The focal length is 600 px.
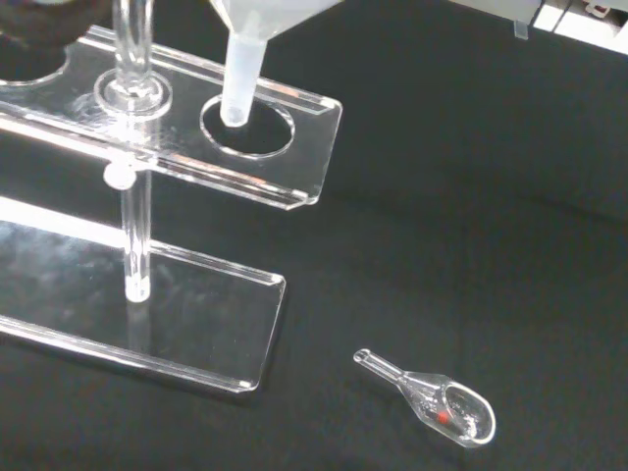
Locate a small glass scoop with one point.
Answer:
(442, 400)

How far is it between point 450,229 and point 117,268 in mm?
285

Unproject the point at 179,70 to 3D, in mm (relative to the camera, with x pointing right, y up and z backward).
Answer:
(-70, 84, -305)

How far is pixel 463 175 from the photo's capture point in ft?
1.923

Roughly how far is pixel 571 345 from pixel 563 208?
0.517 feet

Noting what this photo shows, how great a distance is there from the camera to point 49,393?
14.80 inches

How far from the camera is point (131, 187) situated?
33.4cm

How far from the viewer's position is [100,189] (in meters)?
0.480

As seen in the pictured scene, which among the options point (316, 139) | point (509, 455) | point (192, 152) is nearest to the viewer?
point (192, 152)

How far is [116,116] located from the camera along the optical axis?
0.277 m

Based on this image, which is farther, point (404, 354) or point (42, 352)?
point (404, 354)

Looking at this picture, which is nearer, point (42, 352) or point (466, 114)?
point (42, 352)

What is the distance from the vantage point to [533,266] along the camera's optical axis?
0.531 meters

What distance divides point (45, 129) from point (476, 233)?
1.258 ft

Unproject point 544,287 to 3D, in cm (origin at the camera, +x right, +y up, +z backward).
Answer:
(19.5, -4.4, -51.8)

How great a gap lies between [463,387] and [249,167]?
238 mm

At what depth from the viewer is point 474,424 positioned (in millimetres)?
415

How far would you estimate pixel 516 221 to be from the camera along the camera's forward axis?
0.562 meters
